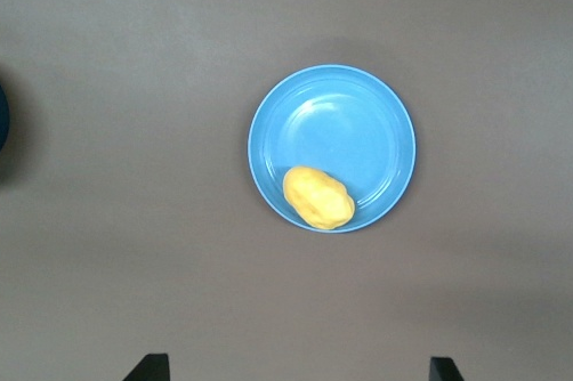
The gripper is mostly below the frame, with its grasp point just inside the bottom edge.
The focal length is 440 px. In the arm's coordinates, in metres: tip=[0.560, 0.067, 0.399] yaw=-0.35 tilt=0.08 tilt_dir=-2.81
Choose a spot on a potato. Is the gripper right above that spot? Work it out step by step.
Potato: pixel (316, 199)
Going straight down, the gripper lands at: (338, 207)
Error right in the image: about -0.025 m
Error up in the image: about 0.011 m
Image right, in the arm's axes = (cos(yaw), sin(yaw)) = (cos(-0.35), sin(-0.35)) = (0.939, -0.343)
Image up, in the arm's axes = (-sin(yaw), cos(yaw)) = (0.343, 0.939)
Move = error right * image right + error up * image up = -0.025 * (0.939, -0.343) + 0.011 * (0.343, 0.939) = (-0.020, 0.019) m
New position = tip + move = (0.560, 0.067) + (-0.020, 0.019) = (0.540, 0.086) m
Length of the move = sqrt((-0.020)^2 + 0.019^2) = 0.028 m
Lined up (within 0.02 m)? 0.028 >= 0.02, so no
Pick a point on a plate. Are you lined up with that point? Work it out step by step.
Plate: pixel (353, 124)
Going straight down, the gripper lands at: (338, 207)
Error right in the image: about 0.017 m
Error up in the image: about 0.094 m
Image right, in the arm's axes = (cos(yaw), sin(yaw)) = (cos(-0.35), sin(-0.35)) = (0.939, -0.343)
Image up, in the arm's axes = (-sin(yaw), cos(yaw)) = (0.343, 0.939)
Move = error right * image right + error up * image up = 0.017 * (0.939, -0.343) + 0.094 * (0.343, 0.939) = (0.048, 0.082) m
New position = tip + move = (0.560, 0.067) + (0.048, 0.082) = (0.608, 0.149) m
Length of the move = sqrt(0.048^2 + 0.082^2) = 0.095 m
Lined up (within 0.02 m)? 0.095 >= 0.02, so no
